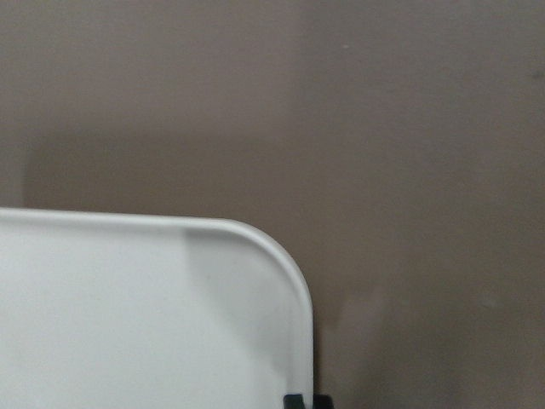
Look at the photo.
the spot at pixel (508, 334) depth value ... 16 cm
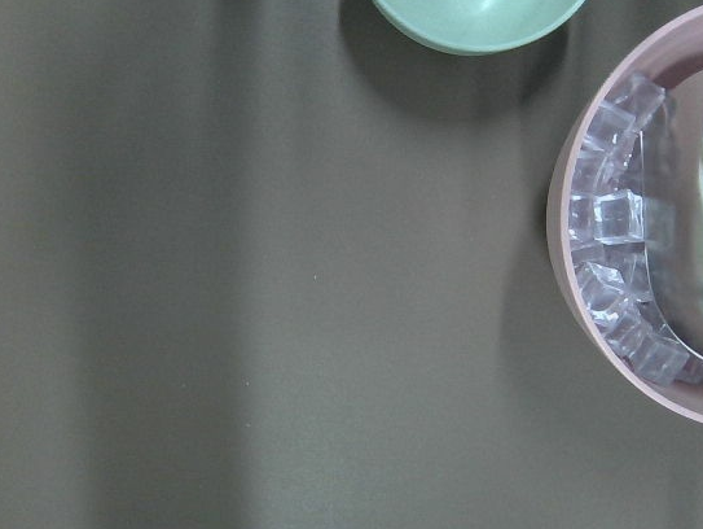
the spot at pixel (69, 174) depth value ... 34 cm
